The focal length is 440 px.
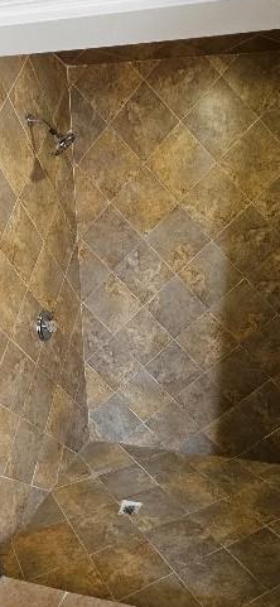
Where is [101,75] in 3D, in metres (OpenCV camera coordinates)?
(-0.19, -1.13, 2.38)

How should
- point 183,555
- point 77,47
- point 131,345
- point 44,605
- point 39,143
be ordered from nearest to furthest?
1. point 77,47
2. point 44,605
3. point 183,555
4. point 39,143
5. point 131,345

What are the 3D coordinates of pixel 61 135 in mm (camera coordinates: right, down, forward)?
(-381, -806, 2295)

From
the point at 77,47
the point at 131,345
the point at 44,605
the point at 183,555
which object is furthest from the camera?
the point at 131,345

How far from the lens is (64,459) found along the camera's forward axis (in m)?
2.47

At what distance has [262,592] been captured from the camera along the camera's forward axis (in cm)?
164

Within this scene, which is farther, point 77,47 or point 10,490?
point 10,490

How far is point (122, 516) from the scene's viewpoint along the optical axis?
211cm

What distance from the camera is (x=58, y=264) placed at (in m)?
2.37

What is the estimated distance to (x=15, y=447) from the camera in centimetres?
202

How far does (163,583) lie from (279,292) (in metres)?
1.48

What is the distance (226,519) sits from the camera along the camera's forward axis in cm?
207

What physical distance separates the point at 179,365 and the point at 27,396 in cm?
88

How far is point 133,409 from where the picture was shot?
8.79 ft

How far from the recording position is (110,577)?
1.75m

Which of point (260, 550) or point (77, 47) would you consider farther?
point (260, 550)

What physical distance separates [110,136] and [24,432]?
5.11ft

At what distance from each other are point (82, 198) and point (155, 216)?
433 millimetres

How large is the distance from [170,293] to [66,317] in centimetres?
59

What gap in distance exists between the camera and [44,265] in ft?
7.36

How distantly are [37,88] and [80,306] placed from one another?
3.60 ft

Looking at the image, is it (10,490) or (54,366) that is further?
(54,366)

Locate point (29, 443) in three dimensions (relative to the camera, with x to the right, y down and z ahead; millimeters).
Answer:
(-538, 689, 2129)
